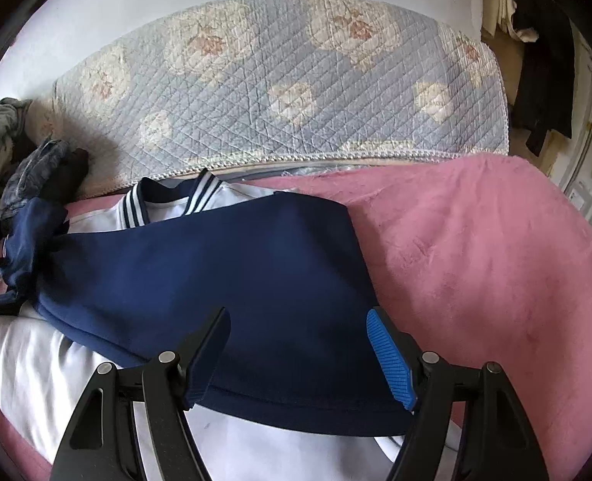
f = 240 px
Question: Which is nearer to the camera, would you say: the surface at 411,94 or the pink blanket at 472,257? Answer in a sentence.
Answer: Of the surface at 411,94 and the pink blanket at 472,257, the lower depth value goes to the pink blanket at 472,257.

Question: Which is nearer to the camera, would you say: the quilt at 280,85 or the surface at 126,252? Answer in a sentence.
Answer: Of the quilt at 280,85 and the surface at 126,252, the lower depth value goes to the surface at 126,252.

Question: Which is nearer to the camera, would you say: the surface at 420,266 or the surface at 432,219? Answer in a sentence.
Answer: Of the surface at 420,266 and the surface at 432,219, the lower depth value goes to the surface at 420,266.

Question: Which is nearer to the camera, would you say: the surface at 114,264 or the surface at 341,77? Answer in a sentence.
Answer: Of the surface at 114,264 and the surface at 341,77, the lower depth value goes to the surface at 114,264.

Question: Judging from the image, how far is the surface at 420,266 from the surface at 126,252? Answer in a sentence.
Answer: The estimated distance from the surface at 126,252 to the surface at 420,266 is 321mm.

Question: Report the depth value at the surface at 216,218. Answer in a sentence.
Answer: Seen from the camera, the surface at 216,218 lies at a depth of 237mm.

Question: what is distance between the pink blanket at 472,257 and the quilt at 280,85
Answer in a sentence.
Answer: Measured in 3D, the distance from the pink blanket at 472,257 to the quilt at 280,85 is 401mm.

